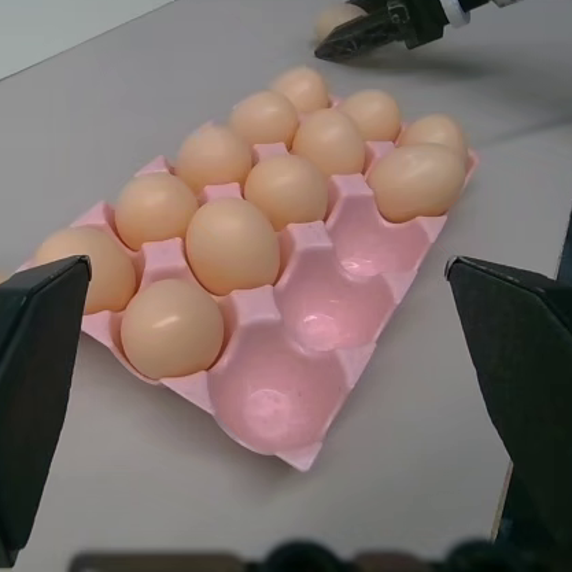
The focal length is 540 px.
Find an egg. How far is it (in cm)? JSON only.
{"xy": [173, 324], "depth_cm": 18.8}
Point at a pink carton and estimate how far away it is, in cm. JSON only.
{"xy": [302, 335], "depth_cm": 23.1}
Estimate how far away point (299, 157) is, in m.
0.26
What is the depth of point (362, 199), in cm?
26.0
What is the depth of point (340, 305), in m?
0.24
